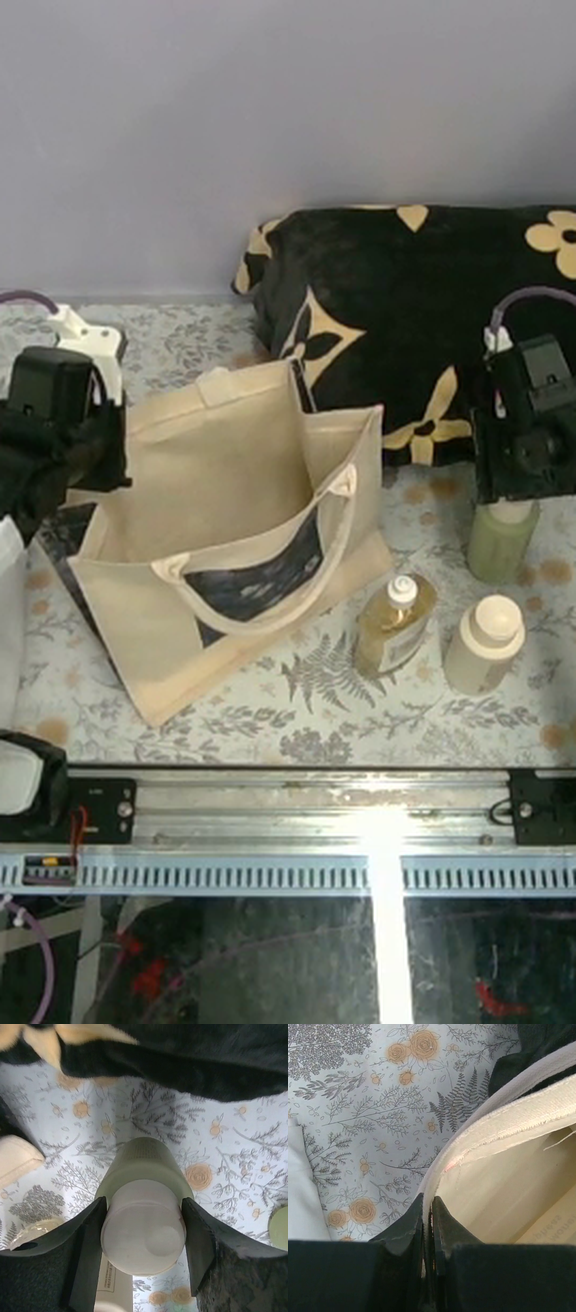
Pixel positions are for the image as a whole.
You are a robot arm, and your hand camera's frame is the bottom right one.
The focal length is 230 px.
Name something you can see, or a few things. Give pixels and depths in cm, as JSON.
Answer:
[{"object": "canvas bag", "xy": [527, 1198], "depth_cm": 34.2}]

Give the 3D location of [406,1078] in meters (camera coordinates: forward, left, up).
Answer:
(0.349, 0.038, 0.133)

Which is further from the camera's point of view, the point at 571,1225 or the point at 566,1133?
the point at 566,1133

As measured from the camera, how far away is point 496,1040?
35.1 cm

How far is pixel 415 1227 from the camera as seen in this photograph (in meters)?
0.091

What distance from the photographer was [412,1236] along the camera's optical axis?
8.2 cm

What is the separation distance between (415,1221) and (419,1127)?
267 millimetres

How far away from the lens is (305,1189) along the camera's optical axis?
324 millimetres

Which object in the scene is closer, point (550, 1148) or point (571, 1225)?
point (571, 1225)

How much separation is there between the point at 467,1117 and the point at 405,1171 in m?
0.124

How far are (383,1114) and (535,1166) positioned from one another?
0.232 meters

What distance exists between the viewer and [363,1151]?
1.146 feet

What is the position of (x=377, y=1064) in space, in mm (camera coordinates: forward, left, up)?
(347, 82, 154)

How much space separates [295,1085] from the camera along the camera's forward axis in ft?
1.130

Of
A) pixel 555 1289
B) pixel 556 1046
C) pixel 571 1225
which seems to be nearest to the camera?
pixel 555 1289

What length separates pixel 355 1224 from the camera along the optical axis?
352 millimetres

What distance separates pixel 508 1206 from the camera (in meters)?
0.342

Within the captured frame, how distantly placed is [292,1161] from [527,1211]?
34.0cm
